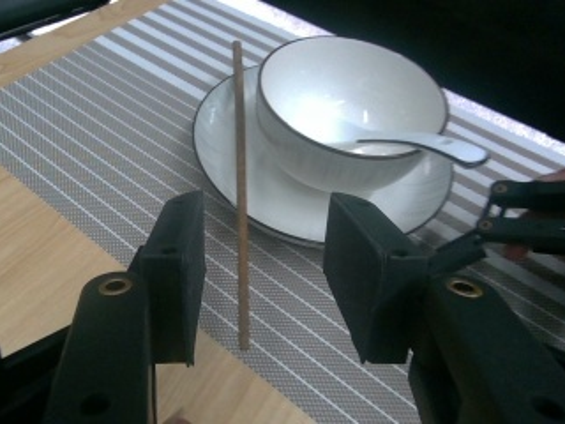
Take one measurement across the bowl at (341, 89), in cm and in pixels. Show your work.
Physical size ~ 11.1 cm
Edges: (256, 114), (447, 114)
Apparent size = 447 - 256 = 191 px
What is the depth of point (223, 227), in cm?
25.4
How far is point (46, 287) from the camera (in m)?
0.224
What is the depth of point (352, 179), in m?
0.212
